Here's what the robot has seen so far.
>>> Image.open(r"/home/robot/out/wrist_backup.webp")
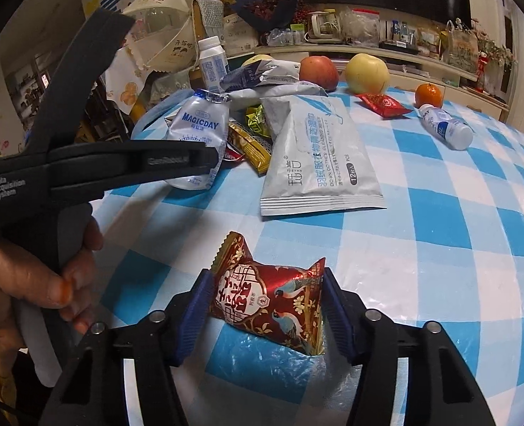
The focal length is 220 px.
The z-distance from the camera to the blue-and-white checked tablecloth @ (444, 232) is 123 mm.
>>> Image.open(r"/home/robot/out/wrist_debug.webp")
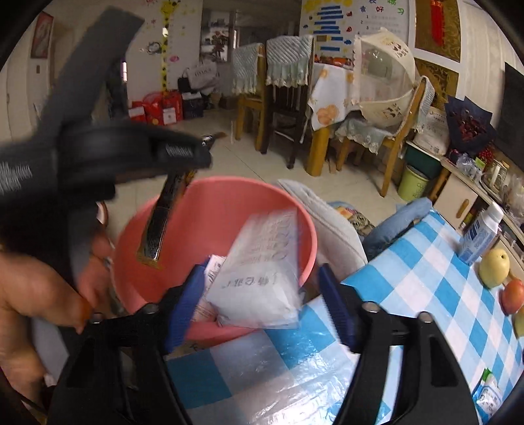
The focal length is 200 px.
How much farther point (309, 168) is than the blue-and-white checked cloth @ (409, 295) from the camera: 1166 mm.
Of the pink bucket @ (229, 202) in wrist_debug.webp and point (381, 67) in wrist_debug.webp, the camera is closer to the pink bucket @ (229, 202) in wrist_debug.webp.
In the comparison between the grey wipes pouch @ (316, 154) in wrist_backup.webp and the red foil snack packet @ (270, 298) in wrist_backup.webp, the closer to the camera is the red foil snack packet.
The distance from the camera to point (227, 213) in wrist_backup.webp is 173 mm.
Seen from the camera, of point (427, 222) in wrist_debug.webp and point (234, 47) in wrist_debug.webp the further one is point (234, 47) in wrist_debug.webp.
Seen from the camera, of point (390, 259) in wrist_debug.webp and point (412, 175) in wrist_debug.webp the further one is point (412, 175) in wrist_debug.webp.
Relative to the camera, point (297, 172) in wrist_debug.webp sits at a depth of 1403 mm.
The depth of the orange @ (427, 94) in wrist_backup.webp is 230 mm.
